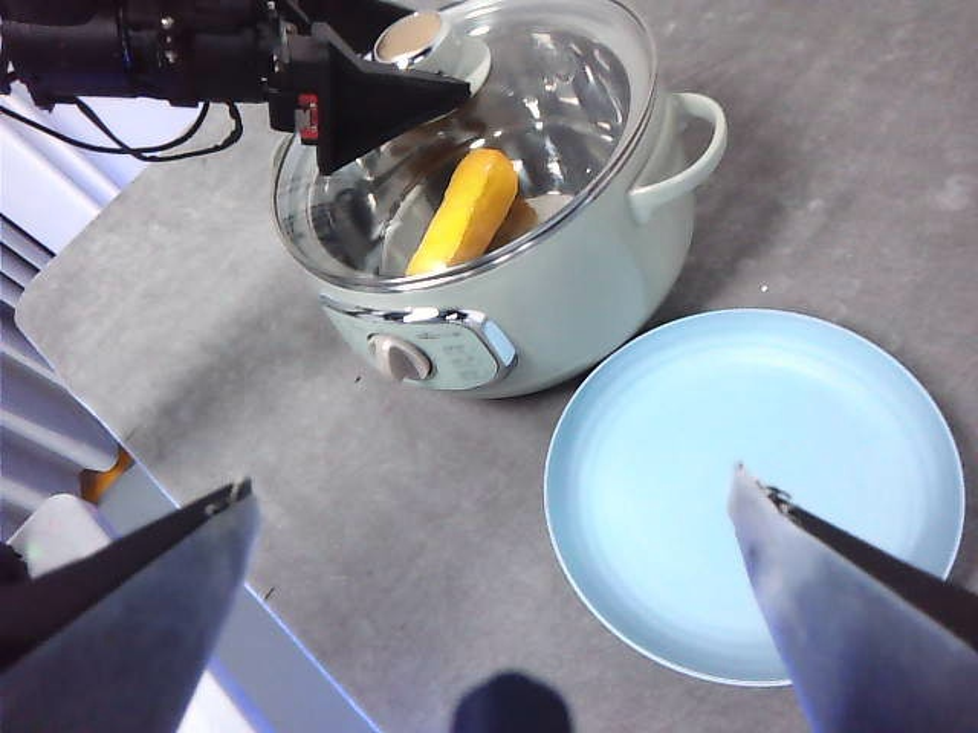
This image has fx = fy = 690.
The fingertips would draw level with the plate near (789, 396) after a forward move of 234 mm.
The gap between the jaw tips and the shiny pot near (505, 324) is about 235 mm.
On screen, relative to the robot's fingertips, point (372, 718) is lower.
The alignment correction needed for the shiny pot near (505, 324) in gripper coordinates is 2 mm to the right and 40 mm down.
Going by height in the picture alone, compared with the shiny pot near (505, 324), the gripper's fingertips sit lower.
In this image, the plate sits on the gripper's right.
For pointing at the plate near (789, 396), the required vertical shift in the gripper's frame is down.
